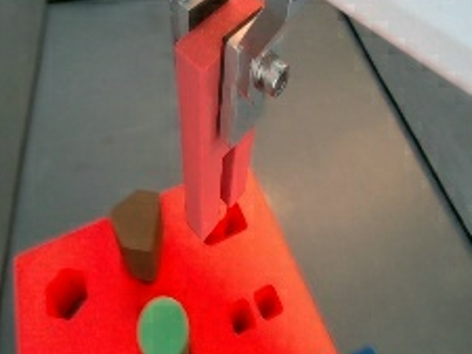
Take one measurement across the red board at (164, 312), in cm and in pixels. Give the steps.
True span ~ 24.3 cm
Opposite edges: (17, 318), (315, 306)
Span in the image = sqrt((315 - 17)**2 + (318 - 306)**2) = 298 px
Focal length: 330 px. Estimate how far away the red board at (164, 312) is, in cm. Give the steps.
Distance = focal length * true span / span in the image = 330 * 24.3 / 298 = 26.9 cm
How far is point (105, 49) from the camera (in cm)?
50.8
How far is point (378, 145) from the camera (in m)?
0.42
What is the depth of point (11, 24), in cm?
47.0
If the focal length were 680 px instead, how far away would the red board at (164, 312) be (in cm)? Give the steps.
Distance = focal length * true span / span in the image = 680 * 24.3 / 298 = 55.4 cm
